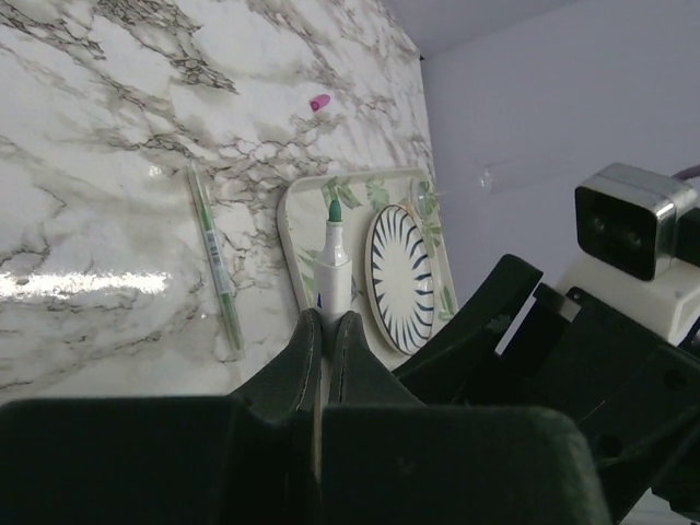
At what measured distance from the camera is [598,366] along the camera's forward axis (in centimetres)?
18.2

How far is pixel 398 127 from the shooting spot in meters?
0.716

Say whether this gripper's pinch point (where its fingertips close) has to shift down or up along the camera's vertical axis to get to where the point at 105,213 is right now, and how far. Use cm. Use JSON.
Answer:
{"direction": "up", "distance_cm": 5.1}

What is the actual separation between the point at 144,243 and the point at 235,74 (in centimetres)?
18.8

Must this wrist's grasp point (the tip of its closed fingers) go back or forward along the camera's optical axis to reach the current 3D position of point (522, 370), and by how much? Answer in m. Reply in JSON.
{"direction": "forward", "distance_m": 0.066}

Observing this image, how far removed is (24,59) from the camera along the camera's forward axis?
23.0 centimetres

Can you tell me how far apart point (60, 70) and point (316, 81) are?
304 millimetres

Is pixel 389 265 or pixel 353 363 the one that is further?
pixel 389 265

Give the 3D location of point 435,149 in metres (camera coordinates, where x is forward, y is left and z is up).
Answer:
(0.926, -0.179, 0.256)

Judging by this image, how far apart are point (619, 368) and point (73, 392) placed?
266 millimetres

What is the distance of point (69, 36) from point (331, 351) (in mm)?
272

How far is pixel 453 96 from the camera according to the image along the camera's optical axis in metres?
0.914

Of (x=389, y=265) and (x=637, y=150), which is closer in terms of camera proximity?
(x=389, y=265)

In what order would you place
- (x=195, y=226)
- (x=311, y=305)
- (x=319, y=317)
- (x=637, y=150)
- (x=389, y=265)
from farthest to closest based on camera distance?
(x=637, y=150)
(x=389, y=265)
(x=311, y=305)
(x=195, y=226)
(x=319, y=317)

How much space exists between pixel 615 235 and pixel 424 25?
2.614 feet

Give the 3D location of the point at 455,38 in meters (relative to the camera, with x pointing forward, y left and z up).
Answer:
(0.886, -0.214, 0.477)

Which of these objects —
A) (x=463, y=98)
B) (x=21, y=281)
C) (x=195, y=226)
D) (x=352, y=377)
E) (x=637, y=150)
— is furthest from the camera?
(x=463, y=98)

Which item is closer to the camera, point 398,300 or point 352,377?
point 352,377

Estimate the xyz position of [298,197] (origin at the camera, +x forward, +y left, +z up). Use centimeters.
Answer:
(42.7, 5.5, 7.0)

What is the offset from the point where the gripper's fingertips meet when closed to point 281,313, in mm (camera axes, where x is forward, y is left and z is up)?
(237, 58, -22)

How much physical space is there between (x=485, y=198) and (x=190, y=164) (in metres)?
0.678

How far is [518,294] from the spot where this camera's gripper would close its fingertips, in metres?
0.106

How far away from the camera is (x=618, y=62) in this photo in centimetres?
76.9

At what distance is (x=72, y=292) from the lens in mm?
234

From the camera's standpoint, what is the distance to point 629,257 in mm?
186

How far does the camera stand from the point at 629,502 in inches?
6.23

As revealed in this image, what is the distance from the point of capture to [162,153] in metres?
0.298
